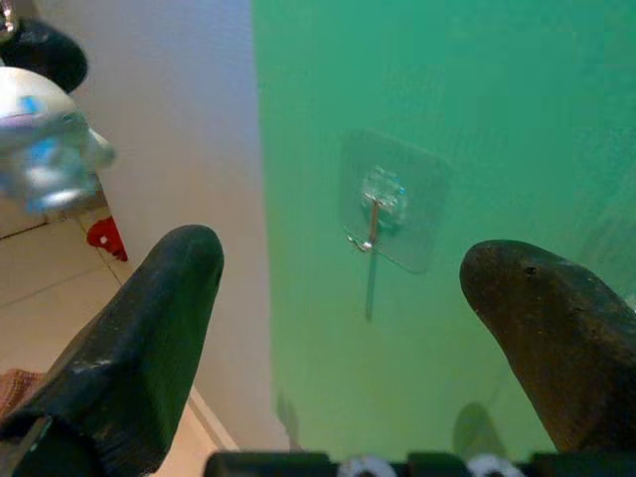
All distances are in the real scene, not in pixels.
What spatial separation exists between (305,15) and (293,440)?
0.42m

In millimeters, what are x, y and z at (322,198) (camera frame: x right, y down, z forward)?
(6, -19, 215)

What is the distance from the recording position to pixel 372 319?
219 millimetres

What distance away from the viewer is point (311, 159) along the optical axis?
0.685 ft

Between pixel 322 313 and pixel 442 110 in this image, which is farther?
pixel 322 313

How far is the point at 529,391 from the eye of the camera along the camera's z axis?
8.0cm

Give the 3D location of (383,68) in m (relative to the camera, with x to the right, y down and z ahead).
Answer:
(0.028, -0.064, 0.150)

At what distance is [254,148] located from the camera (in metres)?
0.26

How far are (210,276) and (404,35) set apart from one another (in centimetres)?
10.8

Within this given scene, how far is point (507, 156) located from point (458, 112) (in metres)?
0.02

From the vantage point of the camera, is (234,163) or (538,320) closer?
(538,320)

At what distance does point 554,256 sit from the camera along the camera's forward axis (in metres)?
0.08

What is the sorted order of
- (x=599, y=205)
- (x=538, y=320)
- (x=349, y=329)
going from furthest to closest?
(x=349, y=329), (x=599, y=205), (x=538, y=320)

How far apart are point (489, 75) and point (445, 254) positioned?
0.07 metres

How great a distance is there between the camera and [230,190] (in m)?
0.32

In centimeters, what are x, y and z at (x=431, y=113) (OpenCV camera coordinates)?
(4.4, -4.4, 14.1)

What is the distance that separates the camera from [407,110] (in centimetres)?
14.9

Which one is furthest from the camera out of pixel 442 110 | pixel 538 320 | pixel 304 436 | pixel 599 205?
pixel 304 436

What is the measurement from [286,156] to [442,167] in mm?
105

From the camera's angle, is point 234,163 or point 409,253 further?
point 234,163

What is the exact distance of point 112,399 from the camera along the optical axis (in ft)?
0.19

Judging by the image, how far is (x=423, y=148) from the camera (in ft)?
0.49

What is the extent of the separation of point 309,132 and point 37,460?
175 millimetres
